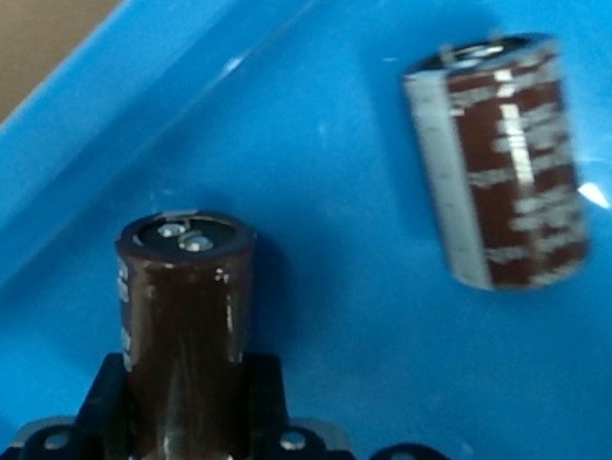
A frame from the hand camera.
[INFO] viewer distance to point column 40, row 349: 16.3 cm
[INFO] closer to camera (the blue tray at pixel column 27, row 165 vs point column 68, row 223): the blue tray at pixel column 27, row 165
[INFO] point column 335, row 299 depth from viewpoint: 16.4 cm
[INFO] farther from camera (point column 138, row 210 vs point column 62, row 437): point column 138, row 210
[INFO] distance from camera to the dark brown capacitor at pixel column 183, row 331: 13.1 cm
